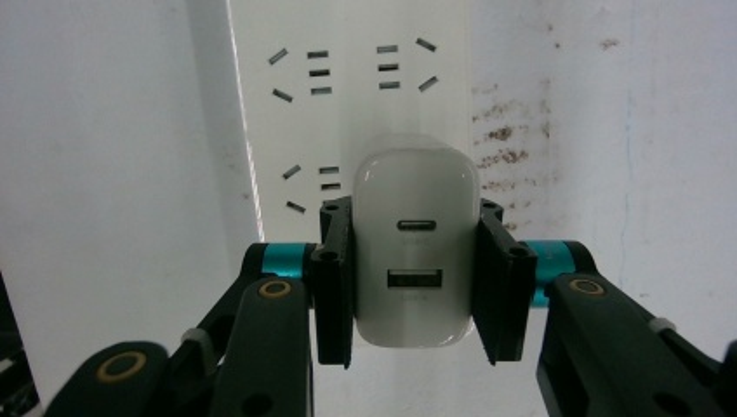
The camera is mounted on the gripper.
the surface at 239,188 z distance from camera ... 17 centimetres.
camera range gap the surface at 25,259 over the surface at 343,106 ... 4 centimetres.
the surface at 626,125 distance to camera ... 17 centimetres.
the surface at 82,237 camera depth ... 18 centimetres.
est. distance the surface at 239,188 to the surface at 393,325 ... 11 centimetres.
